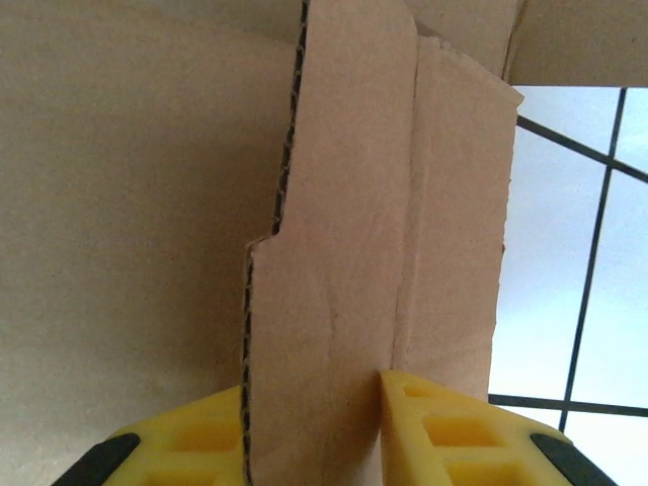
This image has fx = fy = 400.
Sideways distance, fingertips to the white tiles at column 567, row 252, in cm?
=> 9.3 to the right
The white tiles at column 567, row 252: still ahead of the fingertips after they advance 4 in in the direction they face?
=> No
